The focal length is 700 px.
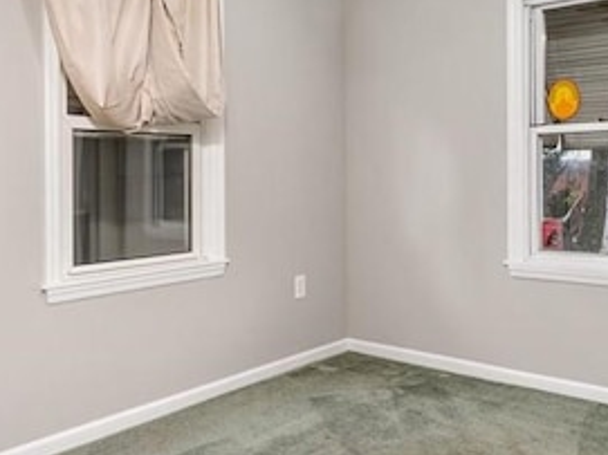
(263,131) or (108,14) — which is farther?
(263,131)

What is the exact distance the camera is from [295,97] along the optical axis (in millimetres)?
3788

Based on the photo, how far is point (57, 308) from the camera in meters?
2.78

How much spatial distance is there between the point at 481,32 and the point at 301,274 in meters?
1.62

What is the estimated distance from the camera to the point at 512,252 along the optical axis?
3.55m

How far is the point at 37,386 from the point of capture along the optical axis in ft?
8.94

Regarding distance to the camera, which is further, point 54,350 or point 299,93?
point 299,93

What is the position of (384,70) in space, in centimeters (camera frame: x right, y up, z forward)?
(46, 91, 395)

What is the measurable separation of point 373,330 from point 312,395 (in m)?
0.82

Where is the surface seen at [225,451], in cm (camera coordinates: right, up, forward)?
(-31, -86, 280)

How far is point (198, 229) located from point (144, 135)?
21.6 inches

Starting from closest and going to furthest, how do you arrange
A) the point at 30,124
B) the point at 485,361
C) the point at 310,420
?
the point at 30,124
the point at 310,420
the point at 485,361

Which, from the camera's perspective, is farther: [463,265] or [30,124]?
[463,265]

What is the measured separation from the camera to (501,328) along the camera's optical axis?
3.64 m

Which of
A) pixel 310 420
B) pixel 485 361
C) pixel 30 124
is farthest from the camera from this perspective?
pixel 485 361

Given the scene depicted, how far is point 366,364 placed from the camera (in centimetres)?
398

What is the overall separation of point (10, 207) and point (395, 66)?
2.25 meters

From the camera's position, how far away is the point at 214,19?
314cm

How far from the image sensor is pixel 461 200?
3.71 meters

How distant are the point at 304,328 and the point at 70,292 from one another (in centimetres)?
153

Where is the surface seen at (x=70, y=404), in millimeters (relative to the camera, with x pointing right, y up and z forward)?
(-933, -698, 2844)

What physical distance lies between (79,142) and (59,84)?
279mm

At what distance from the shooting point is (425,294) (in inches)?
154
